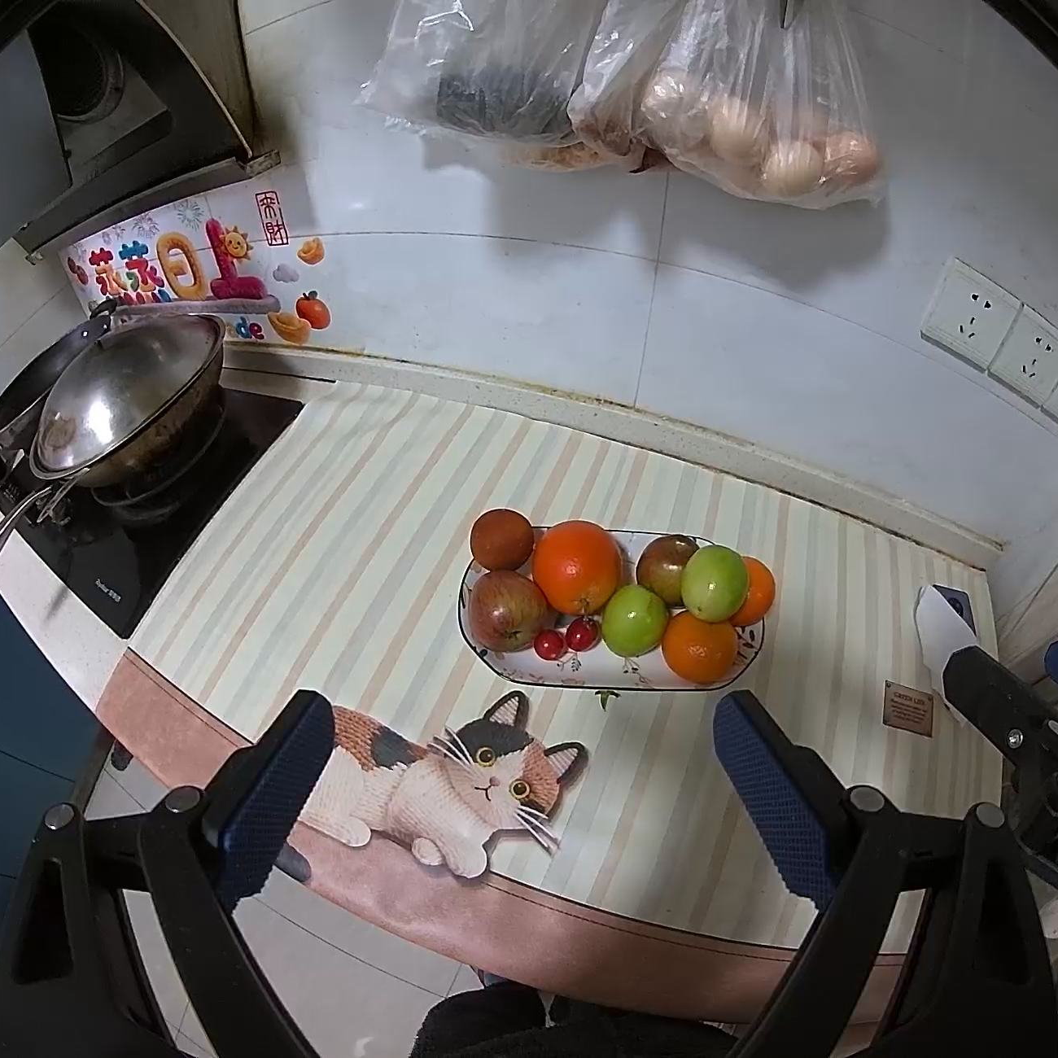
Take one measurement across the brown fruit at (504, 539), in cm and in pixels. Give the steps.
Physical size ≈ 5.4 cm
Endpoints: (469, 539), (534, 539)
Apparent size = 534 - 469 = 65 px
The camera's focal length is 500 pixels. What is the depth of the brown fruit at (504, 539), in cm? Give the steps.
Depth = focal length * physical size / apparent size = 500 * 5.4 / 65 = 41.5 cm
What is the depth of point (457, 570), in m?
0.480
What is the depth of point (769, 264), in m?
0.348
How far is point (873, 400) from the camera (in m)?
0.401
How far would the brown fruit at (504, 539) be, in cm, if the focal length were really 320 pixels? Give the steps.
Depth = focal length * physical size / apparent size = 320 * 5.4 / 65 = 26.6 cm
